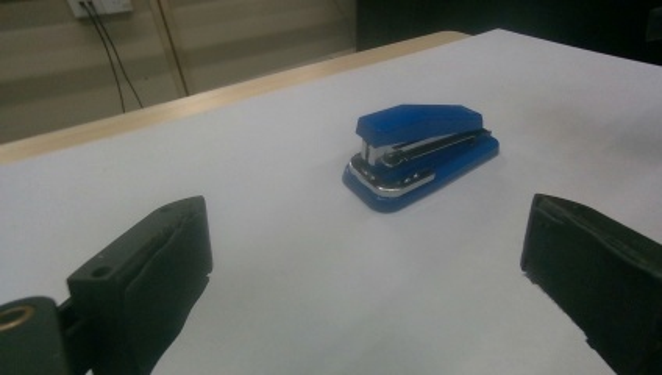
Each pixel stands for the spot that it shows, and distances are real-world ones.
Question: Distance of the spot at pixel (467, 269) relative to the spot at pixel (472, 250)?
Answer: The real-world distance between the spot at pixel (472, 250) and the spot at pixel (467, 269) is approximately 15 mm.

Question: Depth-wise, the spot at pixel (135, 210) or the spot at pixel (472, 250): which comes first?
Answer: Between the spot at pixel (135, 210) and the spot at pixel (472, 250), the one that comes first in depth is the spot at pixel (472, 250).

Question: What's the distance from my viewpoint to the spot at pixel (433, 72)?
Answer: The range from the camera to the spot at pixel (433, 72) is 430 mm.

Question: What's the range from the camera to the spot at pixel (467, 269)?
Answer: The depth at the spot at pixel (467, 269) is 200 mm.

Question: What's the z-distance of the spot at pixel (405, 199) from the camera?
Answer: The spot at pixel (405, 199) has a depth from the camera of 239 mm.

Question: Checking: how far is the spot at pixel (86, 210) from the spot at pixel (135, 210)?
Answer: As the crow flies, the spot at pixel (86, 210) to the spot at pixel (135, 210) is 37 mm.

